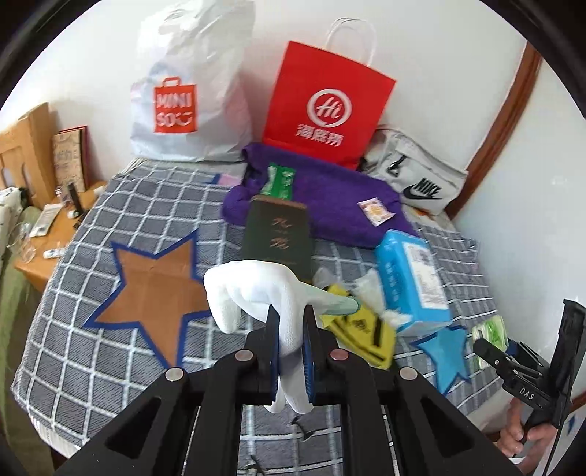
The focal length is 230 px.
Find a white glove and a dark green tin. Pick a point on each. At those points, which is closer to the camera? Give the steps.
White glove: at (264, 290), depth: about 11.3 cm
Dark green tin: at (279, 234), depth: about 25.0 cm
Depths: 11.3 < 25.0
Closer to the camera: white glove
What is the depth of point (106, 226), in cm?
24.8
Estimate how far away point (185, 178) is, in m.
0.355
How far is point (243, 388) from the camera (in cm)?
6.4
